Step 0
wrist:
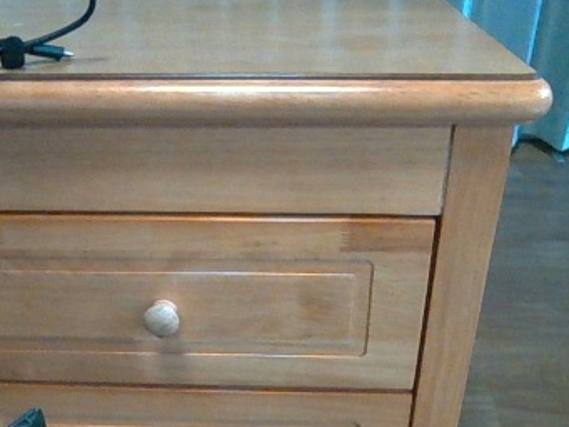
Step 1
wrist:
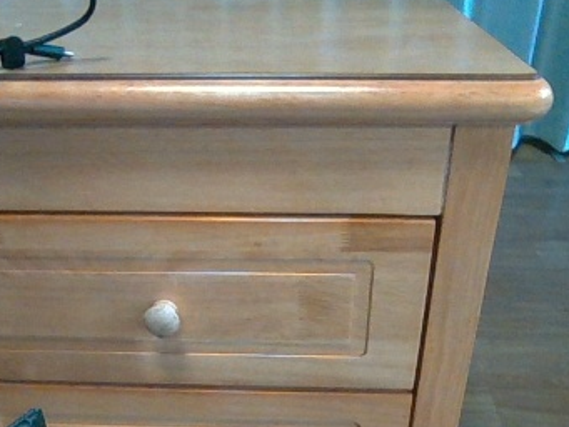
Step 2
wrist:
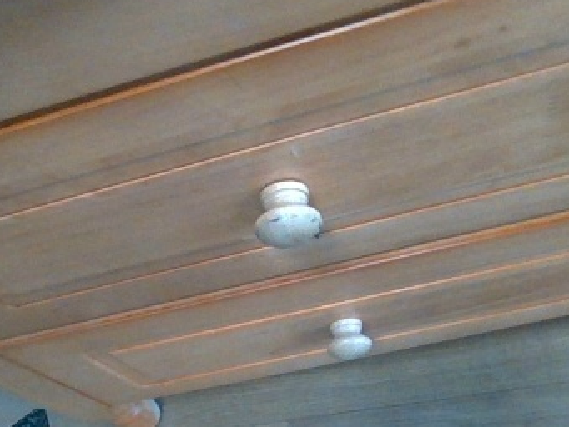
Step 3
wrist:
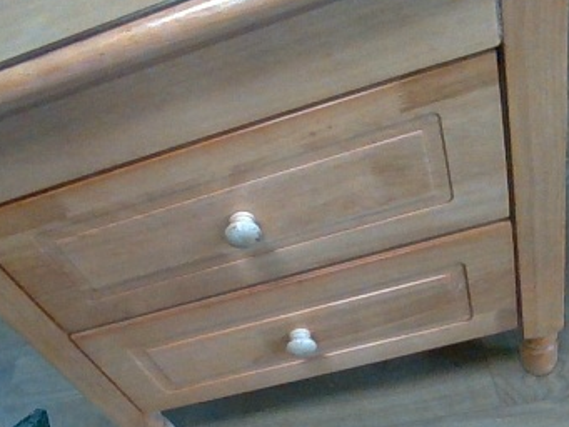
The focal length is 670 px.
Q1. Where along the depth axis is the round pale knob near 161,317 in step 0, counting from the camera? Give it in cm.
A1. About 45.0 centimeters

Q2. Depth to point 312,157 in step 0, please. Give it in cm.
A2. About 41.8 centimeters

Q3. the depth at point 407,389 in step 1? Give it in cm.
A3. About 50.2 centimeters

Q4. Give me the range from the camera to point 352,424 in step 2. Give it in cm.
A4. About 52.6 centimeters

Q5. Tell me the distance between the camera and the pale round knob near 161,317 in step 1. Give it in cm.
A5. About 45.1 centimeters

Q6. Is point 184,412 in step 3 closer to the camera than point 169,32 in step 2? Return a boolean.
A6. False

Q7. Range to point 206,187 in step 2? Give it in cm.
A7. About 24.1 centimeters

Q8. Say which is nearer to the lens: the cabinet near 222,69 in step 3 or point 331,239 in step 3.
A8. The cabinet near 222,69 in step 3

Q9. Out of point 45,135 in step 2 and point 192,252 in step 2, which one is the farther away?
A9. Point 192,252 in step 2

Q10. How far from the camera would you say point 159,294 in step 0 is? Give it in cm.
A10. About 46.6 centimeters

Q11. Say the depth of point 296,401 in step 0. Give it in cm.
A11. About 50.8 centimeters

